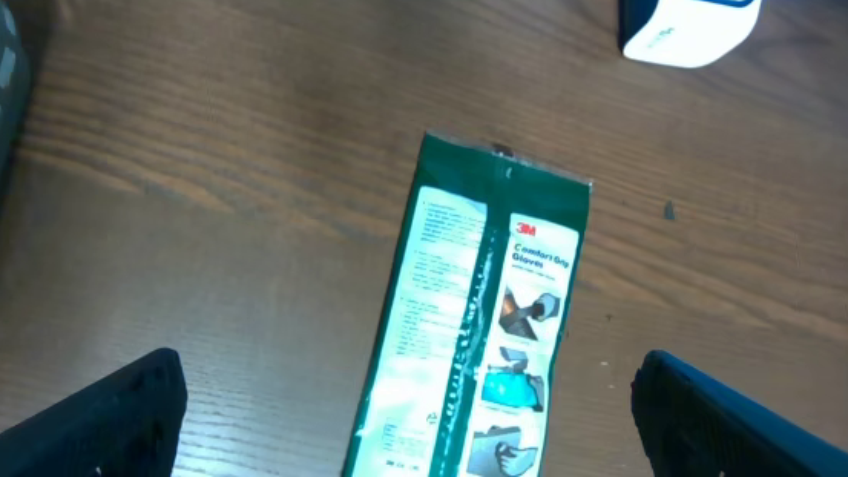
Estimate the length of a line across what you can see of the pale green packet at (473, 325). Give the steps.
Physical size ~ 13.1 cm
Opposite edges: (384, 304), (557, 345)
Apparent size = sqrt((557 - 384)**2 + (345 - 304)**2) = 178 px
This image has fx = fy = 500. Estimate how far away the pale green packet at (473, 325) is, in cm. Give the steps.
Distance from the camera = focal length * physical size / apparent size = 500 * 13.1 / 178 = 36.8 cm
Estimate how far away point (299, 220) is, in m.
0.35
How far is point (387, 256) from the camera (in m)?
0.36
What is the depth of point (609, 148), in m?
0.41
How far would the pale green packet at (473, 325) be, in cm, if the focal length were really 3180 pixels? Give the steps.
Distance from the camera = focal length * physical size / apparent size = 3180 * 13.1 / 178 = 234.0 cm
